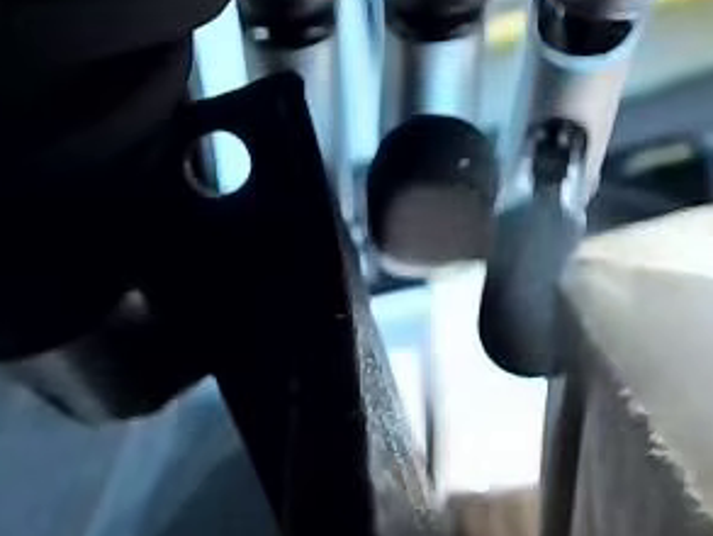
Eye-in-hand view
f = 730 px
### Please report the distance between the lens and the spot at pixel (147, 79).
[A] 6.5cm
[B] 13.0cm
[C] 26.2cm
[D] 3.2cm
[A]

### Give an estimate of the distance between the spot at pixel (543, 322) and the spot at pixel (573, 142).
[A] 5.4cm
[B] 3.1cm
[B]

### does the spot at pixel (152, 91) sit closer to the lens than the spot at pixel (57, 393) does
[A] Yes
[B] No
[A]

